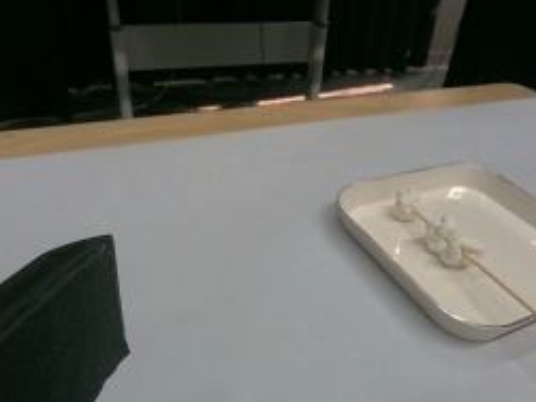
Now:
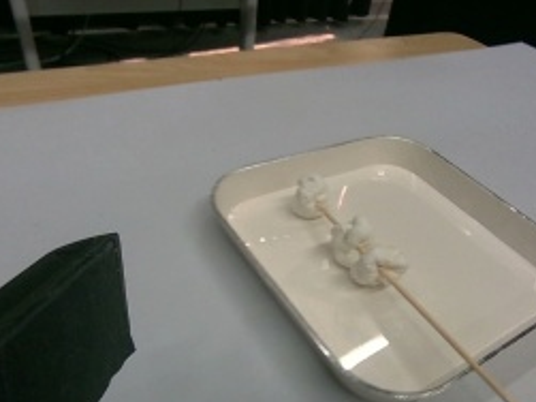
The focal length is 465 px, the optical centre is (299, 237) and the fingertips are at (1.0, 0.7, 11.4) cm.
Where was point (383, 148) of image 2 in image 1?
[459, 173]
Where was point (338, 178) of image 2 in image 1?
[426, 194]
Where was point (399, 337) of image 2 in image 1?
[478, 301]
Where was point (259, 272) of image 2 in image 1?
[374, 253]
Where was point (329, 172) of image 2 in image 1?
[420, 189]
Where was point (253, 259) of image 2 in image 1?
[370, 243]
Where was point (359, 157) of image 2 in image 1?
[441, 179]
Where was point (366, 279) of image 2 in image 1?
[452, 260]
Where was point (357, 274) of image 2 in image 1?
[445, 257]
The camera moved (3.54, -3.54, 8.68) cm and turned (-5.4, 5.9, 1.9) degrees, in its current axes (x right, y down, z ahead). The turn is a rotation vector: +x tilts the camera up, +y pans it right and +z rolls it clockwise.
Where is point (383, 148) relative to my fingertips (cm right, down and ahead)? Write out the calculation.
Match in image 1: (459, 173)
Lens distortion: small
Without the rotation = (459, 173) rotated by (5.4, -5.9, -1.9) degrees = (407, 126)
Shift in x = 407 - 383 = 24 px
Pixels from centre = 407 - 299 = 108 px
Depth = (focal length * move right - pixels from centre * move ahead) / shift = (465 * 3.54 - 108 * 8.68) / 24 = (1646.1 - 937.44) / 24 = 708.66 / 24 = 29.5 cm
Right of the camera = (x - centre x) * depth / focal length = (383 - 299) * 29.5 / 465 = 5.3 cm
Down from the camera = (y - centre y) * depth / focal length = (148 - 237) * 29.5 / 465 = -5.6 cm
Offset = (right, down, depth) - fingertips = (5.3, -5.6, 29.5) - (1.0, 0.7, 11.4) = (4.3, -6.3, 18.1) cm
Would the fingertips close on that exact spot? no
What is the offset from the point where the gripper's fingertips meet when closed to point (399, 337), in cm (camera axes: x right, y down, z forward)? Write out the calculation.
Match in image 1: (478, 301)
Lens distortion: small
Without the rotation = (478, 301) rotated by (5.4, -5.9, -1.9) degrees = (425, 250)
Shift in y = 250 - 337 = -87 px
Pixels from centre = 250 - 237 = 13 px
Depth = (focal length * move down - pixels from centre * move ahead) / shift = (465 * (-3.54) - 13 * 8.68) / (-87) = (-1646.1 - 112.84) / (-87) = -1758.94 / (-87) = 20.2 cm
Right of the camera = (x - centre x) * depth / focal length = (399 - 299) * 20.2 / 465 = 4.3 cm
Down from the camera = (y - centre y) * depth / focal length = (337 - 237) * 20.2 / 465 = 4.3 cm
Offset = (right, down, depth) - fingertips = (4.3, 4.3, 20.2) - (1.0, 0.7, 11.4) = (3.3, 3.6, 8.8) cm
Would the fingertips close on that exact spot? no
